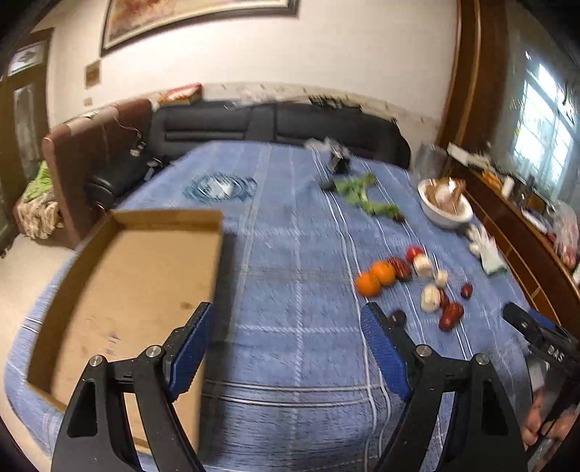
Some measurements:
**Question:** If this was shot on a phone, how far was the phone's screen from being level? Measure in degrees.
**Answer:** approximately 52 degrees

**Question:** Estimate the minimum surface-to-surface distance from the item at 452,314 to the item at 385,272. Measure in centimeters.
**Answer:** approximately 8.3cm

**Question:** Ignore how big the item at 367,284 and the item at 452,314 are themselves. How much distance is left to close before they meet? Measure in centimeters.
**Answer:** approximately 9.6cm

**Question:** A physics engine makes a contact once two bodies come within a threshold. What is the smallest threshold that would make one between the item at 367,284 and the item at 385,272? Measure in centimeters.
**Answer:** approximately 1.1cm

